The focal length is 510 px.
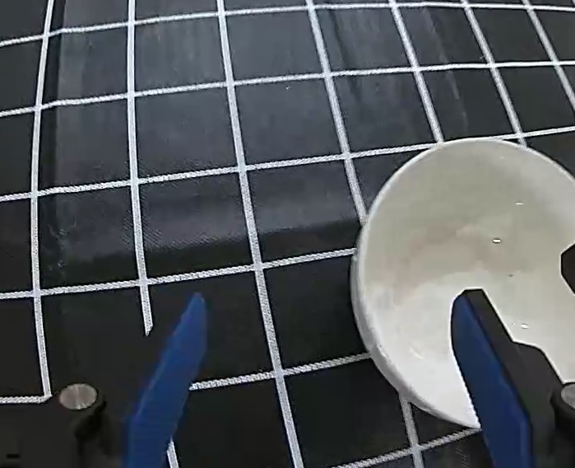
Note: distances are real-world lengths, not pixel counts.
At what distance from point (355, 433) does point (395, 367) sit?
6.3 centimetres

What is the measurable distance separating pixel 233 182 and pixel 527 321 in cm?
15.1

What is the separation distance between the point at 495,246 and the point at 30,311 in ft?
0.699

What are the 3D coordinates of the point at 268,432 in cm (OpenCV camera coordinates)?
(-0.9, 8.4, 20.2)

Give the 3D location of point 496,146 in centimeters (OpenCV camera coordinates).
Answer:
(8.2, -3.3, 18.5)

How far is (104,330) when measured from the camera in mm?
207

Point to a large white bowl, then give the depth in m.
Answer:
(475, 255), 0.222 m

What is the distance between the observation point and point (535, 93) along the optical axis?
0.266m

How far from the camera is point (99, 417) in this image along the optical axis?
7.8 centimetres

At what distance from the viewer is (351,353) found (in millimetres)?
215

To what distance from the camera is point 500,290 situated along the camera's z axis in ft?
0.731

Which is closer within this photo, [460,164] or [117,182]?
[460,164]

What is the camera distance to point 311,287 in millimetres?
222

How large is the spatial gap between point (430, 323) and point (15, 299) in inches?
7.38

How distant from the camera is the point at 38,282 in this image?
0.209 meters

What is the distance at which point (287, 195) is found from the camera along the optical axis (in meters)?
0.233

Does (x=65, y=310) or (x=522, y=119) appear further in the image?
(x=522, y=119)

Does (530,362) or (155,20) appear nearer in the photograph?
(530,362)
